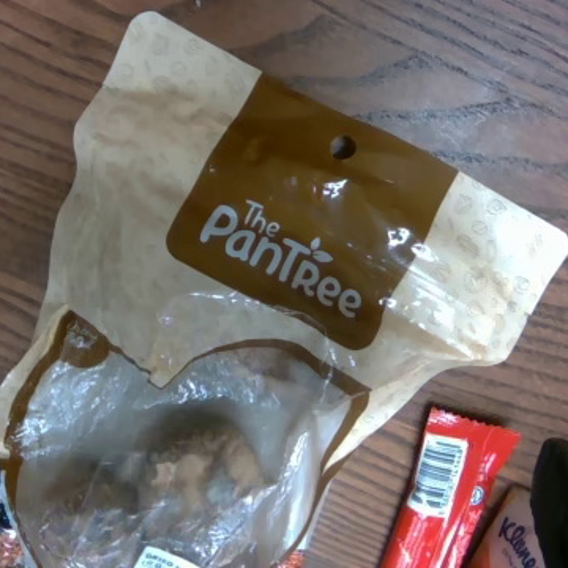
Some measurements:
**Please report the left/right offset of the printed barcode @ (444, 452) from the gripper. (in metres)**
From here, 0.069m to the right.

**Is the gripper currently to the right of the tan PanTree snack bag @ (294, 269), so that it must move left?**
No

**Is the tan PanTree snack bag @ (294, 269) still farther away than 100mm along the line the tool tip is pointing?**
No

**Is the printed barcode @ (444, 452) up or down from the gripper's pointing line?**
Go down.

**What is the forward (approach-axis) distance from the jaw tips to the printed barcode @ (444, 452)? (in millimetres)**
Approximately 72mm.

